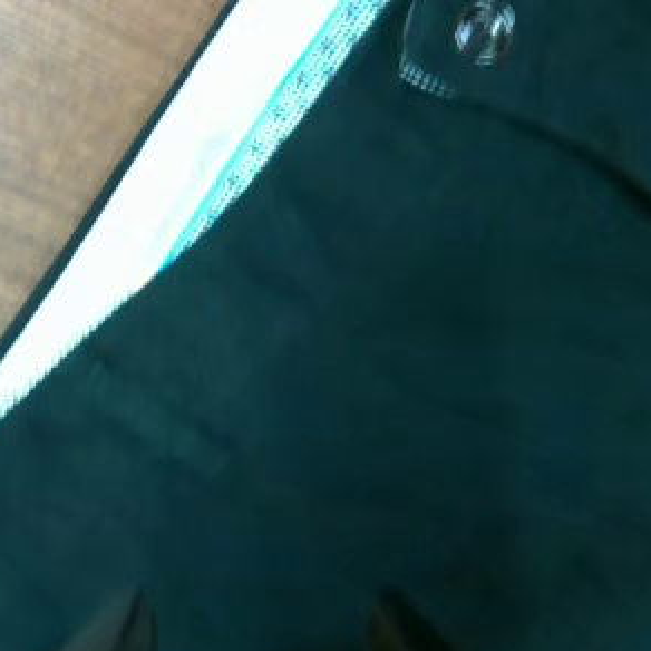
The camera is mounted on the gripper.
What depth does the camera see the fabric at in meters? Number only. 0.213
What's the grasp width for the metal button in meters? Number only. 0.015
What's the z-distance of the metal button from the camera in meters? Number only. 0.181
